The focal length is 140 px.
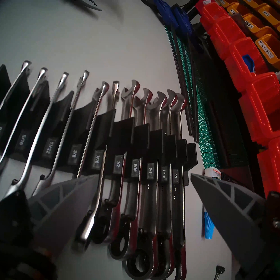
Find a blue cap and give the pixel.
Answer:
(208, 224)

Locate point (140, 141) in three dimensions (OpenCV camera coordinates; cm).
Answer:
(0.0, 0.1, 12.8)

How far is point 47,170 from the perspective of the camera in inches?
4.25

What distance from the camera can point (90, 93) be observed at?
15.5 centimetres

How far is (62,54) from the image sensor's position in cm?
14.9

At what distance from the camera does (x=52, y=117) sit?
0.103m

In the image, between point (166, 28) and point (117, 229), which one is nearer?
point (117, 229)

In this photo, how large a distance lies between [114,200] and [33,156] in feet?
0.236

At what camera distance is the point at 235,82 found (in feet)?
0.772

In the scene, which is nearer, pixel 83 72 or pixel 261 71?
pixel 83 72

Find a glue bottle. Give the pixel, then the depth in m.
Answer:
[213, 172], 0.211 m

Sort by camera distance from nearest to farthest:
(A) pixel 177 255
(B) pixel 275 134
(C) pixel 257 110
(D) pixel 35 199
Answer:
1. (D) pixel 35 199
2. (A) pixel 177 255
3. (B) pixel 275 134
4. (C) pixel 257 110

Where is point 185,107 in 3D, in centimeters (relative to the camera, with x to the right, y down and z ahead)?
(8.8, -6.3, 25.8)

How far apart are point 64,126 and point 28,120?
0.027 metres

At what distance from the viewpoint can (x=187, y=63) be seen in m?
0.350

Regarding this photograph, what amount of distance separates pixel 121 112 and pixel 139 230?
0.131 metres

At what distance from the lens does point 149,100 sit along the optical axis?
17.4 cm

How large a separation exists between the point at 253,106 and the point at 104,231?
0.255 metres

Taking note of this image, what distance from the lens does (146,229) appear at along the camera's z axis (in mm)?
123
